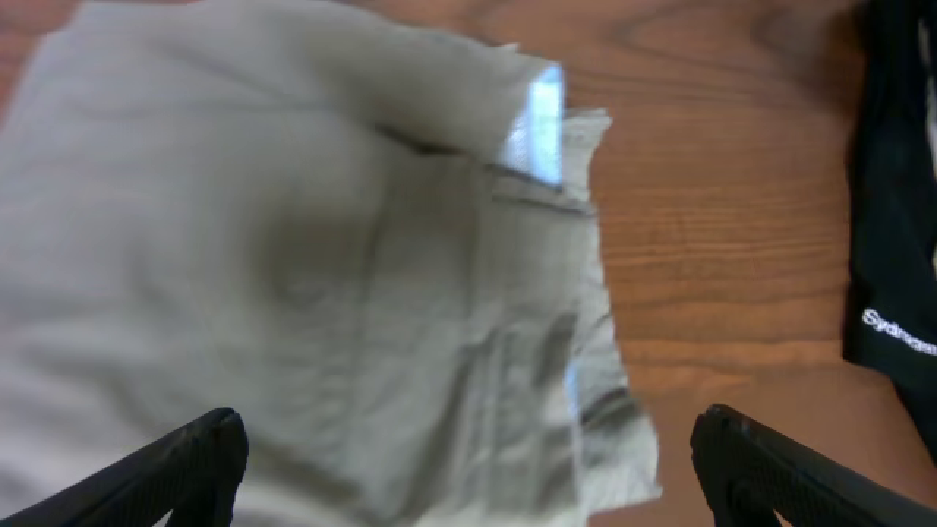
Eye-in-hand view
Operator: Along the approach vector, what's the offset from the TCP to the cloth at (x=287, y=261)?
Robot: 15 cm
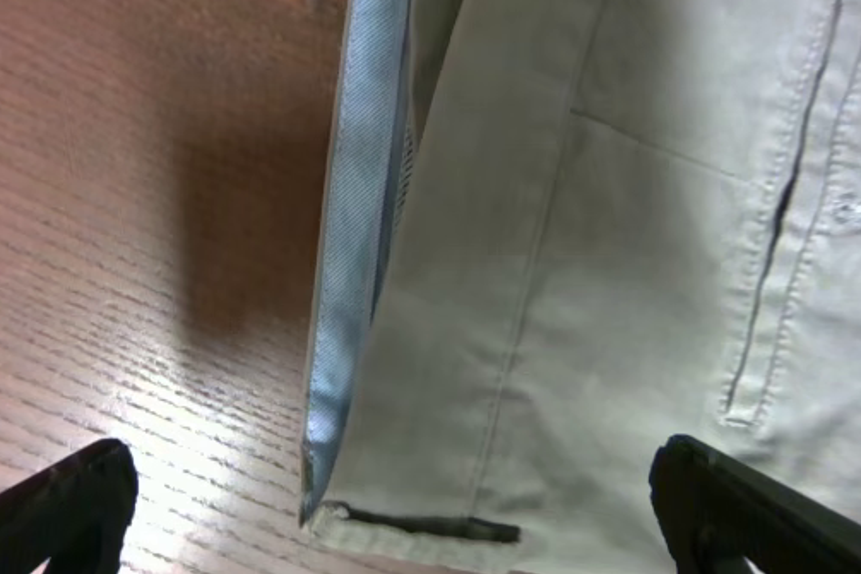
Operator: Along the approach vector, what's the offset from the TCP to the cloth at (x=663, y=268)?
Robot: 9 cm
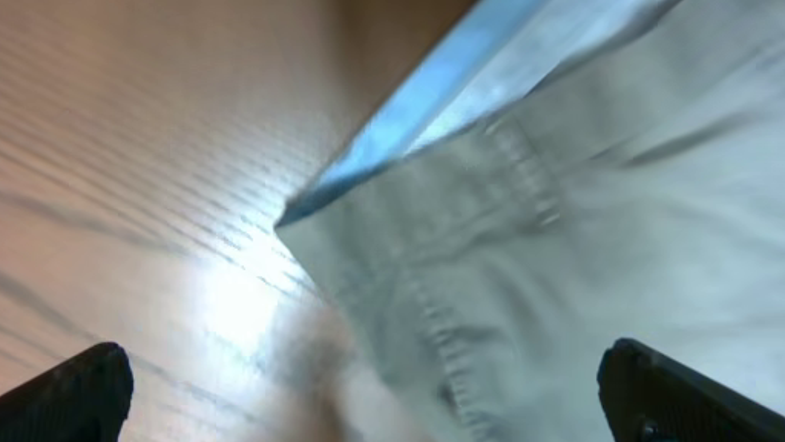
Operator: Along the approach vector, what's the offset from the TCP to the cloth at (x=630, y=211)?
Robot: 12 cm
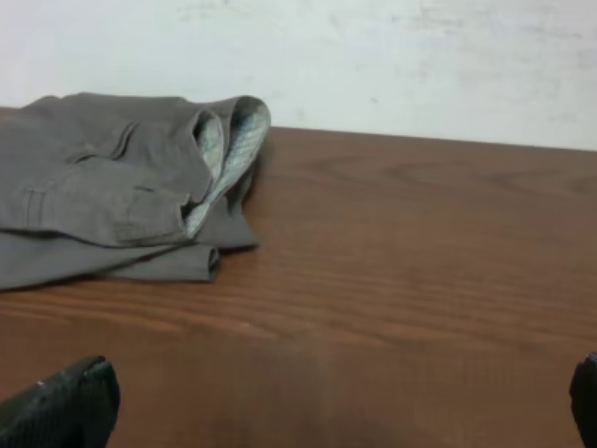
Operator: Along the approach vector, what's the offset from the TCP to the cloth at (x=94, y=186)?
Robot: 26 cm
